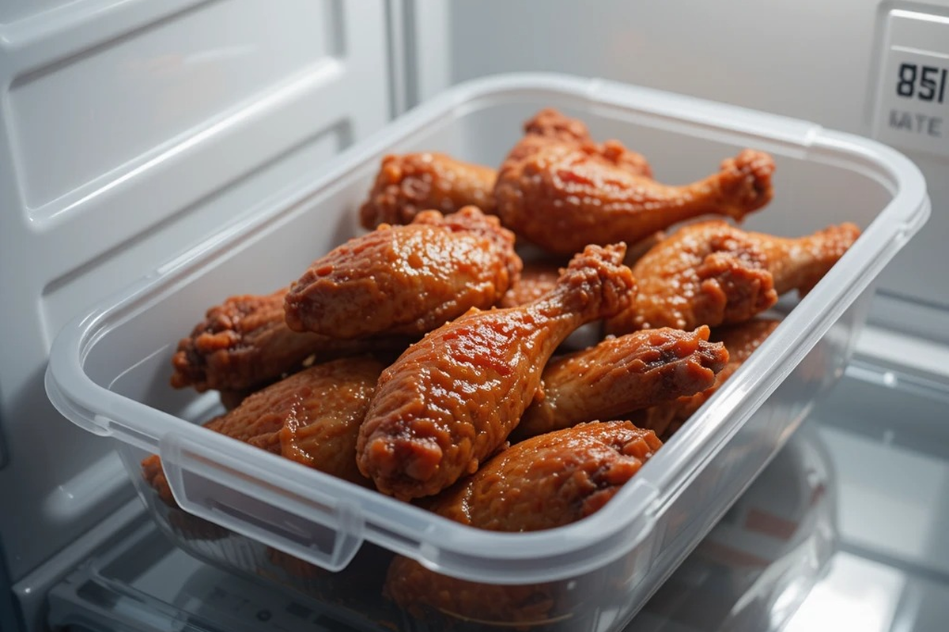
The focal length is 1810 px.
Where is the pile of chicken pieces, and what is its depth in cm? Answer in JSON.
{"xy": [497, 331], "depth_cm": 53.2}
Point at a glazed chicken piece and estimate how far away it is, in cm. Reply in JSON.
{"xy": [478, 379], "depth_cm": 51.3}
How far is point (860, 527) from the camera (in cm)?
59.3
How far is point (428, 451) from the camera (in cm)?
48.9
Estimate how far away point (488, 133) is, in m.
0.73
